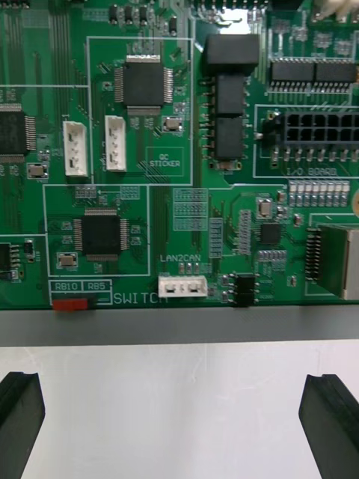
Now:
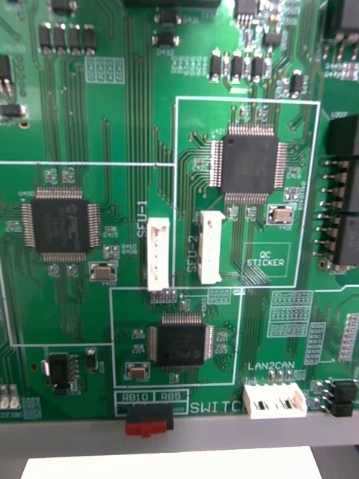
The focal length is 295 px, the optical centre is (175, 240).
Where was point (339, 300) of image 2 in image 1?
[231, 197]
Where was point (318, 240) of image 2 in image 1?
[205, 145]
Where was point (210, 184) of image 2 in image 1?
[116, 100]
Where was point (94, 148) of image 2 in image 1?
[29, 75]
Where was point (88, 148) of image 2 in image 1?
[25, 75]
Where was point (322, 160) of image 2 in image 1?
[200, 81]
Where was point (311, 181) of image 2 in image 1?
[193, 97]
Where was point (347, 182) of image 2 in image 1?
[215, 92]
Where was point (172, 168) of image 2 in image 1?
[87, 88]
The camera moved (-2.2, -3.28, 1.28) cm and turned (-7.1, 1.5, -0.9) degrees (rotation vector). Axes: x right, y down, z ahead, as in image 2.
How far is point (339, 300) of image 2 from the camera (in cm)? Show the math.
Same point in image 1: (231, 197)
Lens distortion: small
Corrected for the turn = (231, 197) rotated by (7.1, -1.5, 0.9) degrees = (225, 160)
Shift in y = 160 - 300 = -140 px
Pixels from centre = 160 - 240 = -80 px
Depth = (focal length * move down - pixels from centre * move ahead) / shift = (295 * (-3.28) - (-80) * 1.28) / (-140) = (-967.6 - (-102.4)) / (-140) = -865.2 / (-140) = 6.2 cm
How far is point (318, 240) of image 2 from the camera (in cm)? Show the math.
Same point in image 1: (205, 145)
Lens distortion: small
Corrected for the turn = (205, 145) rotated by (7.1, -1.5, 0.9) degrees = (200, 104)
Shift in y = 104 - 240 = -136 px
Pixels from centre = 104 - 240 = -136 px
Depth = (focal length * move down - pixels from centre * move ahead) / shift = (295 * (-3.28) - (-136) * 1.28) / (-136) = (-967.6 - (-174.08)) / (-136) = -793.52 / (-136) = 5.8 cm
